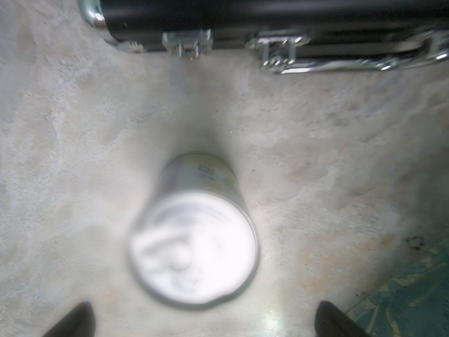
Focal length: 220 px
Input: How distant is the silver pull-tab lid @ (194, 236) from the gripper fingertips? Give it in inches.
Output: It's 1.4 inches.
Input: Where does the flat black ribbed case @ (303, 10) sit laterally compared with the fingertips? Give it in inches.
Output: For the flat black ribbed case @ (303, 10): 1.9 inches right.
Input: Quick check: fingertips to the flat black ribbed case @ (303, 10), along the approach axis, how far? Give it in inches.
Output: About 2.7 inches.
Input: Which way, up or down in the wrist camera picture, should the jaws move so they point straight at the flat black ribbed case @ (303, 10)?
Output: Go up to aim at the flat black ribbed case @ (303, 10).
